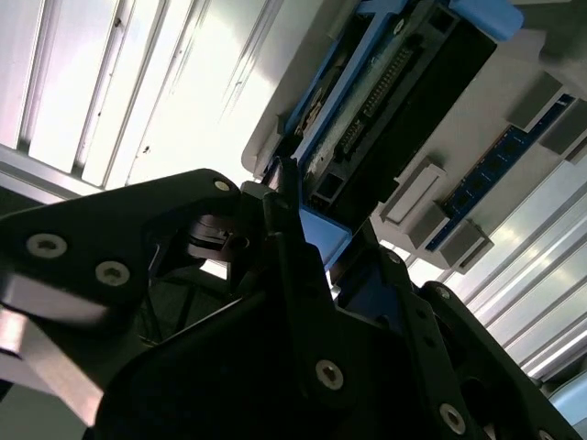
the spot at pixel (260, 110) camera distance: 25.7 centimetres
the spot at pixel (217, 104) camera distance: 25.6 centimetres
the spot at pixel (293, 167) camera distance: 13.8 centimetres
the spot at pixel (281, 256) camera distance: 8.7 centimetres
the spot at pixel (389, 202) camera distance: 28.8 centimetres
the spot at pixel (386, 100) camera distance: 10.6 centimetres
